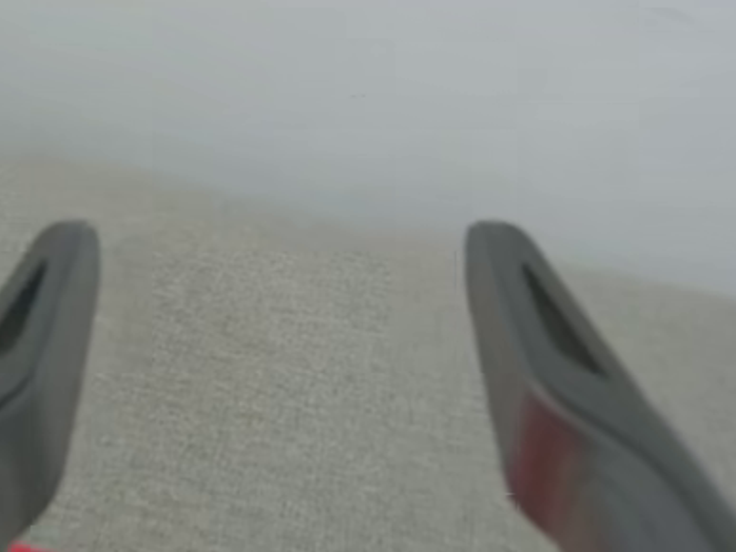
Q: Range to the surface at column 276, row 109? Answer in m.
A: 0.592
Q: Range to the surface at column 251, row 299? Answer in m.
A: 0.364
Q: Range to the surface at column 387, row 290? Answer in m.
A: 0.388
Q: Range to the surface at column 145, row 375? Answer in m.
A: 0.317
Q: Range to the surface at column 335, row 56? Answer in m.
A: 0.567
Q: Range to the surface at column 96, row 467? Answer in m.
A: 0.280
